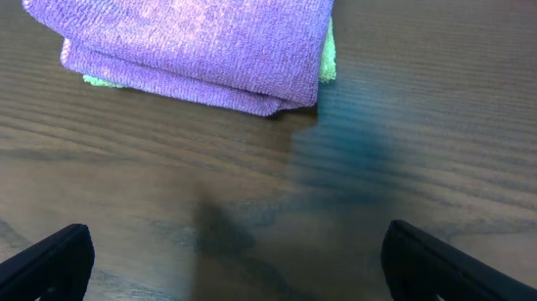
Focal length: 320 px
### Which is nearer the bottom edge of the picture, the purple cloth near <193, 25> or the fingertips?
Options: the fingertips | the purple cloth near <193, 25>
the fingertips

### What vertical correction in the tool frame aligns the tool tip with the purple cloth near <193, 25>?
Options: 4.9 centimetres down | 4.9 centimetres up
4.9 centimetres up

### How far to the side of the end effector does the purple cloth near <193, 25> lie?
1.7 centimetres to the left

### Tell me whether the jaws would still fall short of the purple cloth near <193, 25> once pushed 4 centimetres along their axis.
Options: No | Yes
Yes

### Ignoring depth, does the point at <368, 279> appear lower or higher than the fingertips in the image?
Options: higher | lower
lower

